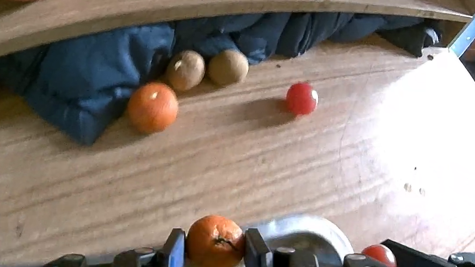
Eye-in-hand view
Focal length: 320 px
Prompt: Is the dark blue cloth at [78, 83] to the right of the orange at [151, 109] or to the left of it, in the image?
Response: Left.

Prompt: is the orange at [151, 109] too wide for a gripper opening of 4.3 cm? (Y/N)
Response: N.

